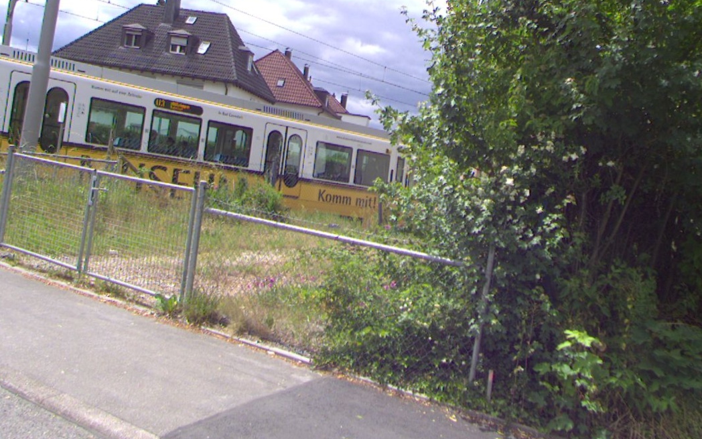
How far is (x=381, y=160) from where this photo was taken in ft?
84.7

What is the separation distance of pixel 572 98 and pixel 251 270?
17.3 feet

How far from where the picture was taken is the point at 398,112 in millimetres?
5037

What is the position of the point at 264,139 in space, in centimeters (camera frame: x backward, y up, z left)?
(-2297, 270, 301)

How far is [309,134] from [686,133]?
57.3 feet

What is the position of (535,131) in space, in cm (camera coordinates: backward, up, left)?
(-464, 60, -131)

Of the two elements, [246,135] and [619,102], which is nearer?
[619,102]

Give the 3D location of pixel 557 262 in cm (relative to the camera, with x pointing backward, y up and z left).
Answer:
(-441, -27, -137)

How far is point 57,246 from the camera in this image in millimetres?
7879

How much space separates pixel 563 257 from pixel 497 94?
4.89 ft

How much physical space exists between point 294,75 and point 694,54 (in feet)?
174

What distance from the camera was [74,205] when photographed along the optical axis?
10.4m

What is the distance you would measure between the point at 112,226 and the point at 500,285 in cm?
748

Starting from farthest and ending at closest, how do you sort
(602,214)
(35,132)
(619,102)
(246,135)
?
(246,135) → (35,132) → (602,214) → (619,102)

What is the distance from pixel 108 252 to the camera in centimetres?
841

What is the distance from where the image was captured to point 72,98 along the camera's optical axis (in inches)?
670

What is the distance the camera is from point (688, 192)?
4832mm

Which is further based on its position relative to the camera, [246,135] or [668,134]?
[246,135]

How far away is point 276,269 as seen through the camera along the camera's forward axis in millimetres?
8836

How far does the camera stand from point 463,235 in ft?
15.1

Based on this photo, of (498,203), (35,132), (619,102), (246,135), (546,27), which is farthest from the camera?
(246,135)

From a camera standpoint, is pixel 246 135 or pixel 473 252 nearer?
pixel 473 252

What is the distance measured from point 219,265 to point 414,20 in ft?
16.6
